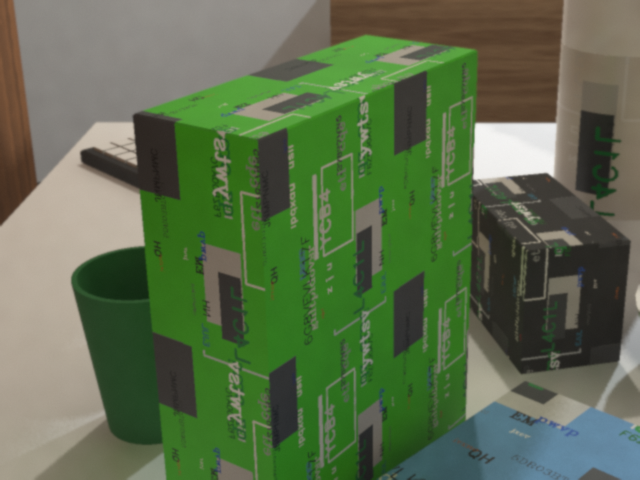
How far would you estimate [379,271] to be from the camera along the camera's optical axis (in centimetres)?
49.2

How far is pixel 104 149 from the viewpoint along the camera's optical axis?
101.4 centimetres

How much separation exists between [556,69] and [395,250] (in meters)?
2.324

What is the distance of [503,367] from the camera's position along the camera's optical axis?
66.4 centimetres

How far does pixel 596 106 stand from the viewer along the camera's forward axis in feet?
2.440

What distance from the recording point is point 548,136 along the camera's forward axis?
1074 millimetres

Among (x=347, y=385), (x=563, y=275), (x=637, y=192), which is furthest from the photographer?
(x=637, y=192)

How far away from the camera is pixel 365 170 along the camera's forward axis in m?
0.464

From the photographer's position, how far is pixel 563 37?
2.496 ft

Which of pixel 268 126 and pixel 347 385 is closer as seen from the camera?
pixel 268 126

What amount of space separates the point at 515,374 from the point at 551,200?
115mm

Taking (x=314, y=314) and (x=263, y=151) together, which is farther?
(x=314, y=314)

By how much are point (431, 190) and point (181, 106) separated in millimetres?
132

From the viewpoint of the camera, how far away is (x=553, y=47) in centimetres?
269.8

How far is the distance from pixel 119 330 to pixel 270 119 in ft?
0.600

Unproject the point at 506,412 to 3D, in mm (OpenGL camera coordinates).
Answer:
(93, -86, -551)

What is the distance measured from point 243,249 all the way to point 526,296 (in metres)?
0.259

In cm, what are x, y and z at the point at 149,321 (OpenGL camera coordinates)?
(-8.6, -4.1, -55.7)

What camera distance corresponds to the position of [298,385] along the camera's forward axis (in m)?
0.458

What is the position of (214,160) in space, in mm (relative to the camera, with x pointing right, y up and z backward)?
(-40, 30, -418)

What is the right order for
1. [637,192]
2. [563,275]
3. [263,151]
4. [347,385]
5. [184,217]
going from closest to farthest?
[263,151] → [184,217] → [347,385] → [563,275] → [637,192]

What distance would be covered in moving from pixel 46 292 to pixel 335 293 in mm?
367
